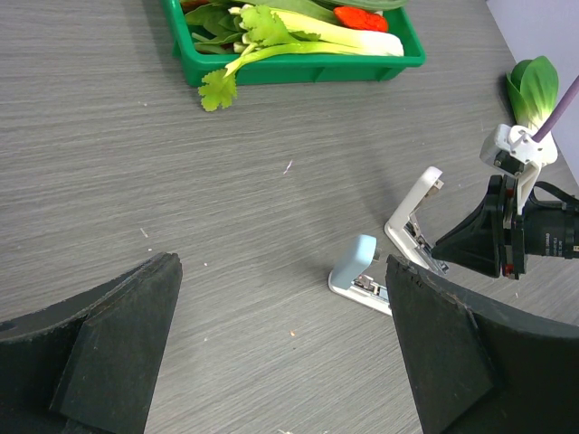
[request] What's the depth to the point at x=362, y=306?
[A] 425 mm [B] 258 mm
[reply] A
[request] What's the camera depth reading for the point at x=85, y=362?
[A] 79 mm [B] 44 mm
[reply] A
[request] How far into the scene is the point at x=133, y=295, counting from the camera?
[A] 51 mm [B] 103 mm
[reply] B
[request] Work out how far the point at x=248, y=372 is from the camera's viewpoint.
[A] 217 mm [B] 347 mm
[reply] B
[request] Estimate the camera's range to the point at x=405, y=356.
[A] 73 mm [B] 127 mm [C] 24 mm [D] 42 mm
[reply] B
